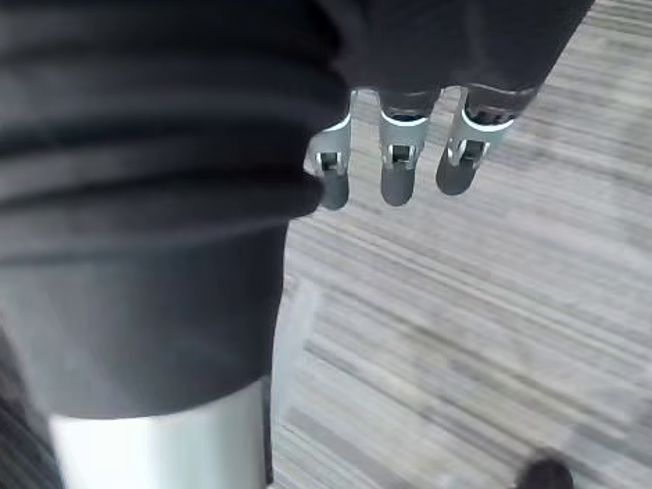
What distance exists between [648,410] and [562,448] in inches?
4.12

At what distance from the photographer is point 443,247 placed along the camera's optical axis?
57.0cm

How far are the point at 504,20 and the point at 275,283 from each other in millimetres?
56

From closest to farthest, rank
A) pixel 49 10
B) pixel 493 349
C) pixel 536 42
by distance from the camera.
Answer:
pixel 49 10 < pixel 536 42 < pixel 493 349

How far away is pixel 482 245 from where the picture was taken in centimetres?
54.5

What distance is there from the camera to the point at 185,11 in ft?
0.150

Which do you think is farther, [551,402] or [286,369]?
[286,369]

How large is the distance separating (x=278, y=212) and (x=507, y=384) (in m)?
0.551

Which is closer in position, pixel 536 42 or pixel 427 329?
pixel 536 42

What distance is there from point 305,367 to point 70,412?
640 mm

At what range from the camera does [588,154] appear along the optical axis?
0.493m

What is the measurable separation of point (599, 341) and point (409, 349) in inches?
9.23

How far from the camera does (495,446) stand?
51.7cm

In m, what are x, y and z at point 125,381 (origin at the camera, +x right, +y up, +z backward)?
(-0.024, -0.016, -0.050)

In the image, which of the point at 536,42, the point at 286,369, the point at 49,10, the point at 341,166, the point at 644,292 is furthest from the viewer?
the point at 286,369

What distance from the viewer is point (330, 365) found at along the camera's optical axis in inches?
25.40

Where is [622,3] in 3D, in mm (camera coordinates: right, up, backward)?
(341, 276, -491)

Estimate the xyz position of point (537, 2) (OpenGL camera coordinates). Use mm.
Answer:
(33, 37, -67)

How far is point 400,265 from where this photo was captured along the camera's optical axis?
0.599 meters

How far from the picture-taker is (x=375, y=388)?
1.983 feet

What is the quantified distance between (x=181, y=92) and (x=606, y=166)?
0.558 metres

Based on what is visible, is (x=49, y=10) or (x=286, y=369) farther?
(x=286, y=369)

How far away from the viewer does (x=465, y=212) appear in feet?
1.835
